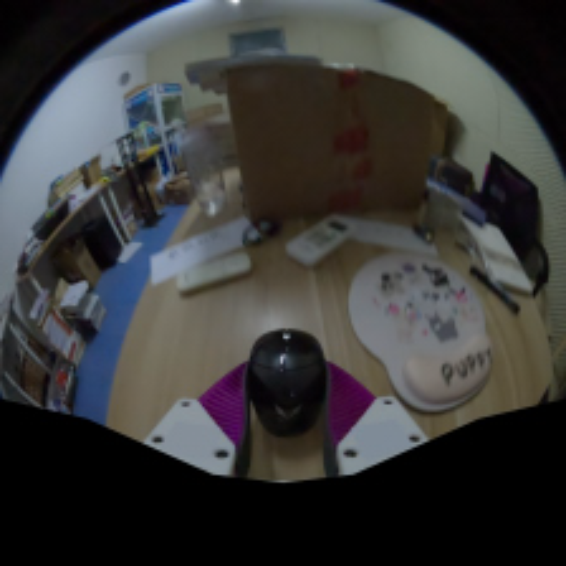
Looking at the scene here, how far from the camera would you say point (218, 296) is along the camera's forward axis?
31.1cm

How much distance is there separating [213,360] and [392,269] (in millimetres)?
287

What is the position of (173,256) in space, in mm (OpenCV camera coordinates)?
(-216, -51, 394)

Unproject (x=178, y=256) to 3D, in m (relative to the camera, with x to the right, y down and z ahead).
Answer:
(-0.204, -0.050, 0.392)

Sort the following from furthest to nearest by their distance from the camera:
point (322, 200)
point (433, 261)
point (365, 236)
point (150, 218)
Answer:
point (150, 218)
point (322, 200)
point (365, 236)
point (433, 261)

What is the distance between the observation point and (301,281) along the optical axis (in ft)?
1.04

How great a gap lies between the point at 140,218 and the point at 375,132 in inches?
109.11

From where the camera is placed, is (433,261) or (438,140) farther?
(438,140)

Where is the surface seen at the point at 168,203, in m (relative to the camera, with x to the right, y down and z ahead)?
(-1.485, -1.017, 2.437)

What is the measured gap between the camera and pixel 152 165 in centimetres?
223.5

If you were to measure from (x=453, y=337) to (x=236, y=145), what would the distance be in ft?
1.44

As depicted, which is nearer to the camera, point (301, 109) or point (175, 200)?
point (301, 109)

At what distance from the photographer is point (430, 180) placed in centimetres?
56.4

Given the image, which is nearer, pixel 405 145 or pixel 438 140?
pixel 405 145

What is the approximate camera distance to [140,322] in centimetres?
28.7

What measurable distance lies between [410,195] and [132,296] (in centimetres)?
174.8

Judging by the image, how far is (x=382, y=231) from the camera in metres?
0.40

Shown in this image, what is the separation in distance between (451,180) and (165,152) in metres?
3.34

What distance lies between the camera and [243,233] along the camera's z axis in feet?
1.33

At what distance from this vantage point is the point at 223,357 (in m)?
0.24

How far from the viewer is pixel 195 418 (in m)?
0.08

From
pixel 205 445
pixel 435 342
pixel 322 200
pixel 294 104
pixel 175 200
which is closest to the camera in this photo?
pixel 205 445

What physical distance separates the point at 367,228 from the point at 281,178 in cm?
19.0
